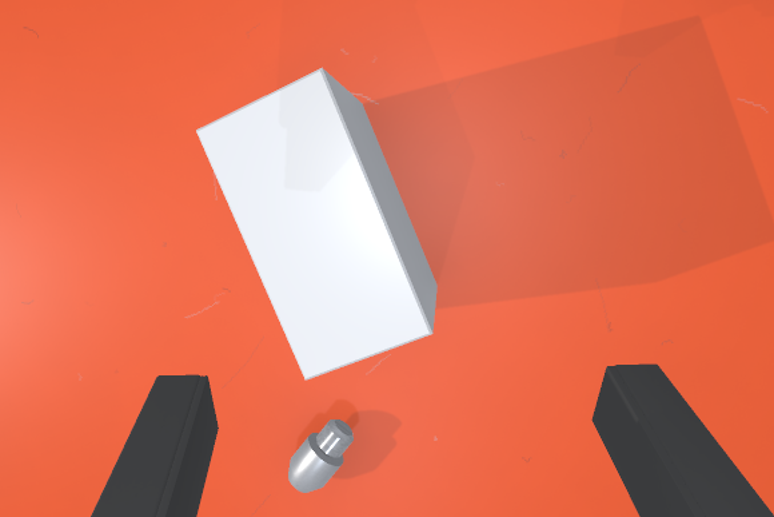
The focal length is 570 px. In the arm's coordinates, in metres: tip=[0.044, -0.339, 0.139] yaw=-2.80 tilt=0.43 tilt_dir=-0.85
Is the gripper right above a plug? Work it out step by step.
Plug: at (319, 456)
Spot straight below the gripper: (419, 324)
Error right in the image: about -0.048 m
Error up in the image: about -0.077 m
Image right, in the arm's axes = (cos(yaw), sin(yaw)) = (cos(-2.80), sin(-2.80)) = (-0.942, -0.335)
Image up, in the arm's axes = (-sin(yaw), cos(yaw)) = (0.335, -0.942)
Move = error right * image right + error up * image up = -0.048 * (-0.942, -0.335) + (-0.077) * (0.335, -0.942) = (0.019, 0.089) m
Goal = tip + move = (0.044, -0.339) + (0.019, 0.089) = (0.063, -0.250) m
Length of the move = sqrt(0.019^2 + 0.089^2) = 0.091 m
Lined up (within 0.02 m)? 0.091 >= 0.02, so no
